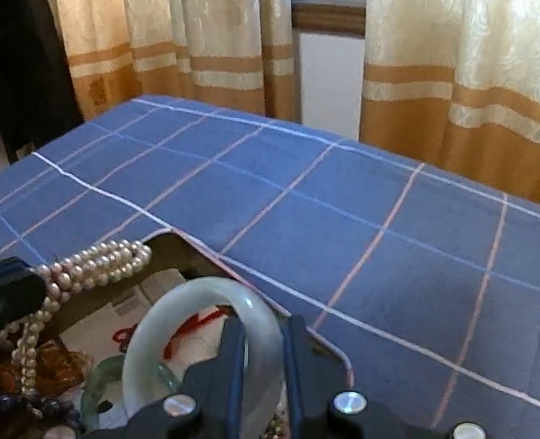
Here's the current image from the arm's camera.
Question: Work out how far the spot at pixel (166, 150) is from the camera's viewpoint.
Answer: Roughly 415 millimetres

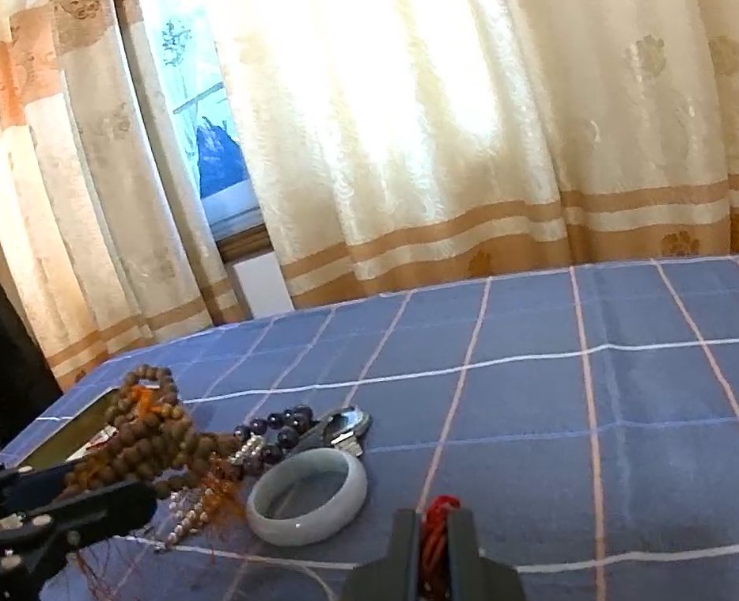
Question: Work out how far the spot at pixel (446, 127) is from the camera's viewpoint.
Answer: Roughly 818 millimetres

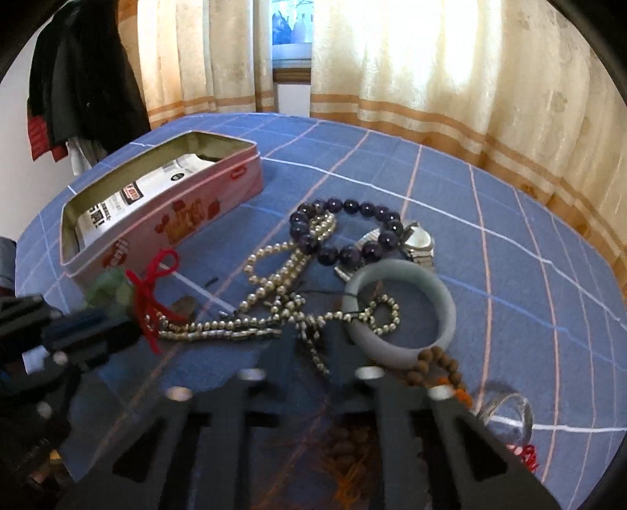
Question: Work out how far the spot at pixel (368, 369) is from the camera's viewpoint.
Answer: Roughly 79 millimetres

